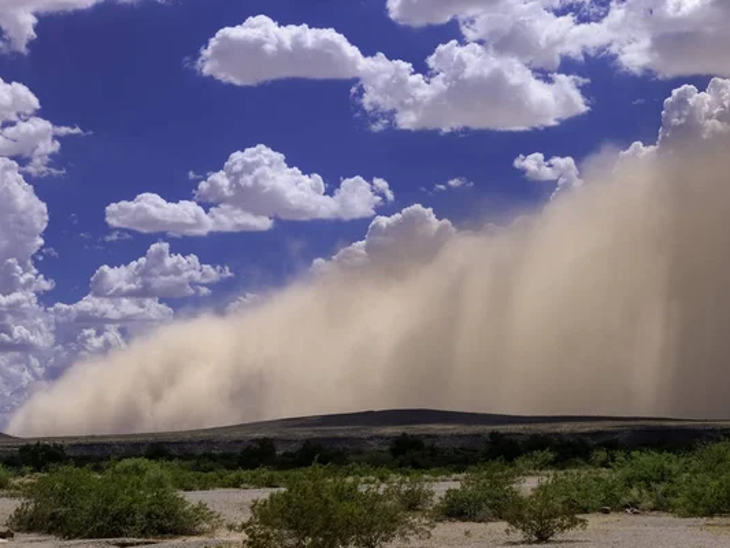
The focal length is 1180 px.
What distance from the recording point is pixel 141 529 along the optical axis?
33.6 meters

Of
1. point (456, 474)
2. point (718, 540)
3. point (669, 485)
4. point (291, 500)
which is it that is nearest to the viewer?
point (291, 500)

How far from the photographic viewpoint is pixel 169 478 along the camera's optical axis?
47.0 metres

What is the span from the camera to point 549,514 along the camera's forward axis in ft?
97.5

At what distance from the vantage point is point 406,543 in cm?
2841

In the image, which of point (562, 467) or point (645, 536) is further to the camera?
point (562, 467)

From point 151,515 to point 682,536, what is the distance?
14.9 m

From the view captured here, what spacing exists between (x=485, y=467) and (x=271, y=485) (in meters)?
21.0

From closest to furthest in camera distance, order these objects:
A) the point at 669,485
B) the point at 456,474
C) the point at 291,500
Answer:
the point at 291,500 → the point at 669,485 → the point at 456,474

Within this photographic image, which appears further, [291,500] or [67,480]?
[67,480]

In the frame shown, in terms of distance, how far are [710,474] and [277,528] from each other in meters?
20.0

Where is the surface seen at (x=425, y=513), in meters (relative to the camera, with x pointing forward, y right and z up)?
(38.63, 1.98, -7.84)

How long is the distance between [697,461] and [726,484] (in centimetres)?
897

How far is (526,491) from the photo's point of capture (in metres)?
48.9

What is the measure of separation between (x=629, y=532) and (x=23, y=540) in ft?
54.1

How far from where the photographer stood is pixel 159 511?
34.1 meters

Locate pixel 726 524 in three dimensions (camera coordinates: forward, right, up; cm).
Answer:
(3335, 1023, -708)

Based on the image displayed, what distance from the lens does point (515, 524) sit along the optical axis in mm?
30141

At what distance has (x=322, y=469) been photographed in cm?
2459

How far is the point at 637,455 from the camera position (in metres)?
44.3

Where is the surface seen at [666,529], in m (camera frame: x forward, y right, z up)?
(32.28, 8.26, -7.00)

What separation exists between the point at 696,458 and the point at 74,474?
2295cm

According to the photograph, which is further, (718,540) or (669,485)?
(669,485)
